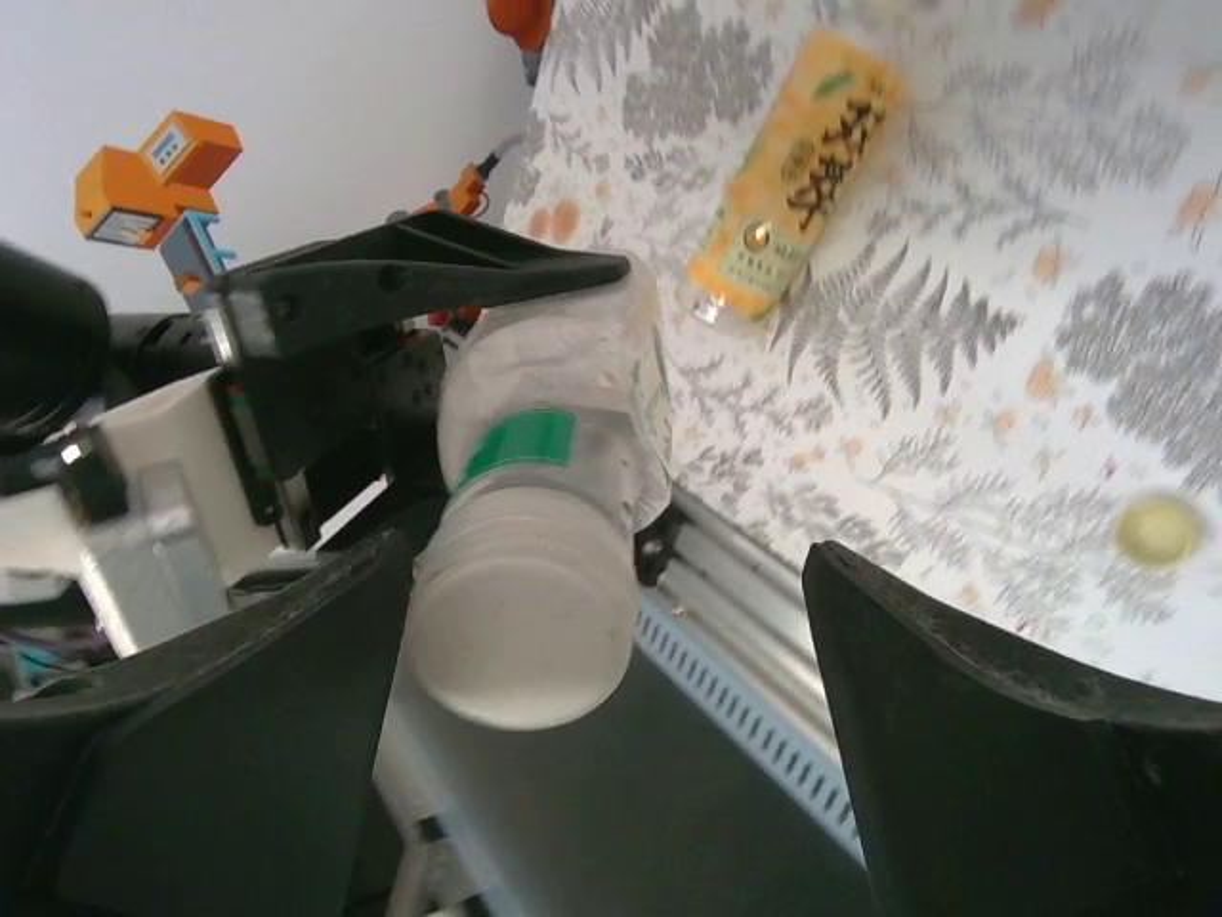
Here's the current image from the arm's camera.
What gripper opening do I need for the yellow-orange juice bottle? 5.8 centimeters
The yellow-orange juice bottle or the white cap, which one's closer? the white cap
